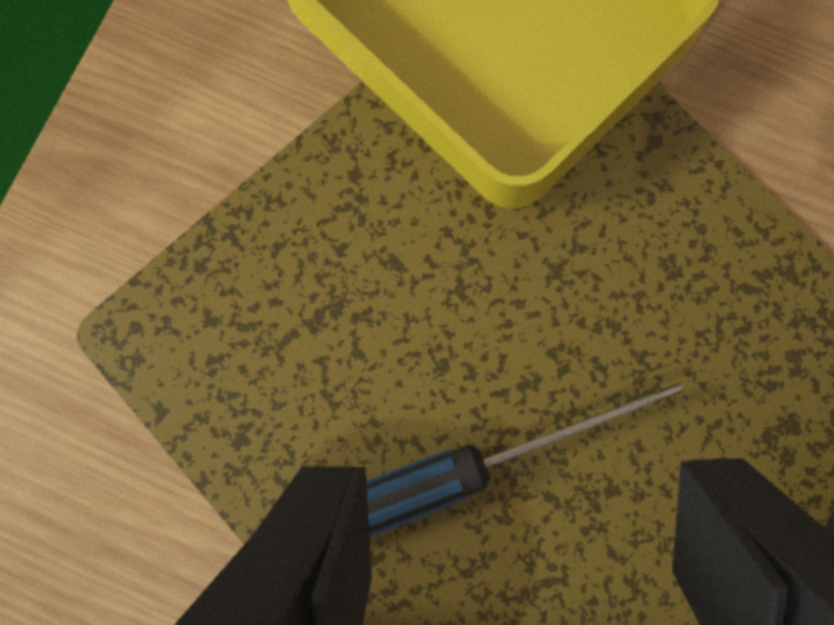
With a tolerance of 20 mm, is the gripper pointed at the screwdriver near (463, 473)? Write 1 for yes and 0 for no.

0

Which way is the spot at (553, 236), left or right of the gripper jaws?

right

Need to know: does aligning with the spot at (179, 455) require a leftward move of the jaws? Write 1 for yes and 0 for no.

1

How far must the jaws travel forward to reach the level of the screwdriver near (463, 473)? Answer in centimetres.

10.5 cm

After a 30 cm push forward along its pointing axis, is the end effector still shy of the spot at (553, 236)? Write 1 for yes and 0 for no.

0

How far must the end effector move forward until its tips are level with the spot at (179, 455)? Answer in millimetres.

126 mm

